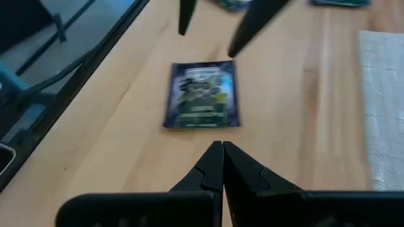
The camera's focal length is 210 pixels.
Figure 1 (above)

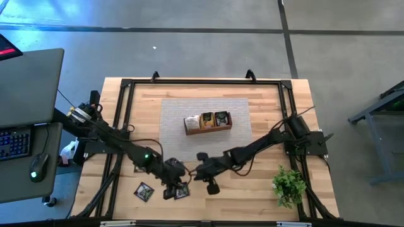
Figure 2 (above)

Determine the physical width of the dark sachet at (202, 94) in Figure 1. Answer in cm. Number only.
6.4

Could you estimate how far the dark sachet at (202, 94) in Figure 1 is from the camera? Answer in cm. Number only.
18.7

